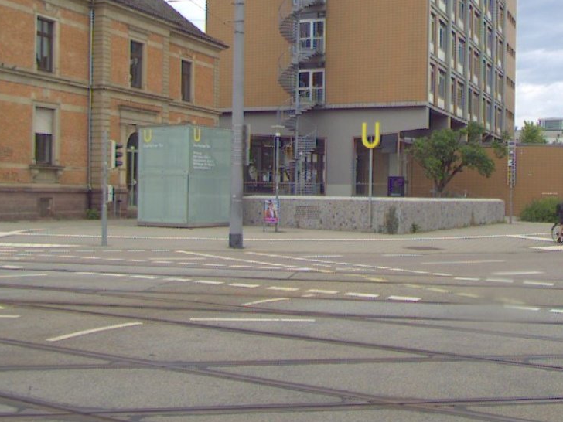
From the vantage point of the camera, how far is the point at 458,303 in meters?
10.2

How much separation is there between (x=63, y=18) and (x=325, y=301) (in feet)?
103

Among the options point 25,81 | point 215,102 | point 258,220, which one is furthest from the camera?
point 215,102

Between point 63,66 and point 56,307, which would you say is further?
point 63,66

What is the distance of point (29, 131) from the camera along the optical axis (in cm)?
3566

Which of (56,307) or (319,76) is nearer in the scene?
(56,307)

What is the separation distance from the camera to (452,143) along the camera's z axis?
5607cm

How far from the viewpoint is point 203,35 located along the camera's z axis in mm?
48884

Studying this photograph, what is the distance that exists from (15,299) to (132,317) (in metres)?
2.25

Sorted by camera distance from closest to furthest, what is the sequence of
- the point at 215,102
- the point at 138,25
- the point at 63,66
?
1. the point at 63,66
2. the point at 138,25
3. the point at 215,102

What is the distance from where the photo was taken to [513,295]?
11055 mm

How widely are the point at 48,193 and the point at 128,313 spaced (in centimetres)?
2930

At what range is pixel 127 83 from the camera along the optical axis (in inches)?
1616

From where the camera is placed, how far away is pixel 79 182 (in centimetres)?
3887

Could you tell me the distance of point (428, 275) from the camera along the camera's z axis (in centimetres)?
1340

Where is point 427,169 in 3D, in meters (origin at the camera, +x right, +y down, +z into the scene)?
(9.73, -2.66, 50.58)

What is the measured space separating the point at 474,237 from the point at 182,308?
64.8 ft

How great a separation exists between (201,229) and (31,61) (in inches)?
557

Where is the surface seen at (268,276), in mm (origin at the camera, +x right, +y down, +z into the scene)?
(-212, 1067, 13081)

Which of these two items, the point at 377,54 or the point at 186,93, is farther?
the point at 377,54

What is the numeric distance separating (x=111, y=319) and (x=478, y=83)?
70.6 meters

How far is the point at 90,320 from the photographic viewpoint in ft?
27.9

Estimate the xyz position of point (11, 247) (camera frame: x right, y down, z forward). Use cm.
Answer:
(-685, 89, 1951)
